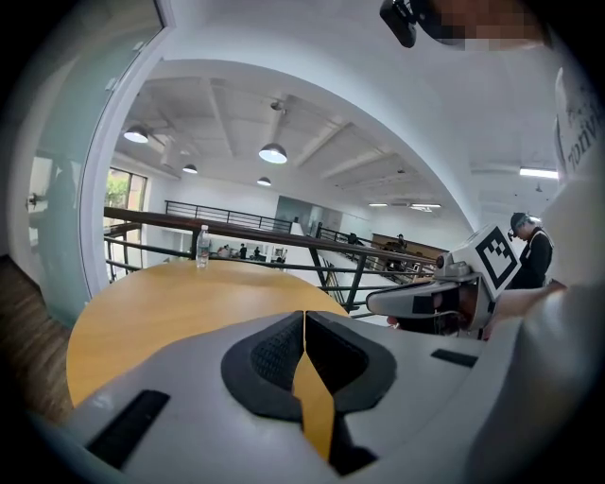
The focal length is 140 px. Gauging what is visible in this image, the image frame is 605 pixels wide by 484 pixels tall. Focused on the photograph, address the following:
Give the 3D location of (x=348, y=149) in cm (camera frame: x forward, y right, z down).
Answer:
(375.3, 137.2, -272.6)

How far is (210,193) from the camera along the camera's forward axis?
500.0 cm

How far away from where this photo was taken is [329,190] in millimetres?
6263

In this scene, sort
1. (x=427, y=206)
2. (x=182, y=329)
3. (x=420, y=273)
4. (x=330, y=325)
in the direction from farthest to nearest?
(x=427, y=206), (x=420, y=273), (x=182, y=329), (x=330, y=325)

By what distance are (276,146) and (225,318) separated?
8.574 ft

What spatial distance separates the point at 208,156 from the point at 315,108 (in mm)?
4663

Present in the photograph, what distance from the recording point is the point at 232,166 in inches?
198.18

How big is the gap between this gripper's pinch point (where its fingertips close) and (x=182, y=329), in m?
0.433

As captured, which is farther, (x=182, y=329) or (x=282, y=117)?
(x=282, y=117)

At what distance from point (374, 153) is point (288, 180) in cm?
357.6

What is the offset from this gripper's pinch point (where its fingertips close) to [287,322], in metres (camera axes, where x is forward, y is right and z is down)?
(-0.022, -0.018, 0.002)

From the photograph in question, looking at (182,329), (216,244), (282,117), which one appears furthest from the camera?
(216,244)

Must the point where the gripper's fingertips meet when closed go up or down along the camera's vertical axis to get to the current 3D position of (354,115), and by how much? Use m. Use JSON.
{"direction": "up", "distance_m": 1.188}

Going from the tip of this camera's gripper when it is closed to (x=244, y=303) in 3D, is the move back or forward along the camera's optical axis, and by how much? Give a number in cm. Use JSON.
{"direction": "forward", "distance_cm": 38.6}

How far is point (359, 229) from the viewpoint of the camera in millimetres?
6487

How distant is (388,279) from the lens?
3651 millimetres

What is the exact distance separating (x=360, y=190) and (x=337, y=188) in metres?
1.038

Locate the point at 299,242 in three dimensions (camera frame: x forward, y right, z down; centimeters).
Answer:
(102.7, -2.4, 1.4)

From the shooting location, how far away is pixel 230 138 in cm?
380.3

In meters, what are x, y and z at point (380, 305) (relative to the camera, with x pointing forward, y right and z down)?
(0.146, 0.091, 0.076)

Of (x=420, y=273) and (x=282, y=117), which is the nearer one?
(x=420, y=273)

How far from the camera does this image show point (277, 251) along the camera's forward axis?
19.752 ft

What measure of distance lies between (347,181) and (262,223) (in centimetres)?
407.2

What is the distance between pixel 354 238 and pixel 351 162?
2809 millimetres

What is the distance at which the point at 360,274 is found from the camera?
51.18 inches

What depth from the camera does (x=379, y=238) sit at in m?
6.048

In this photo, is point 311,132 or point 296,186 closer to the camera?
point 311,132
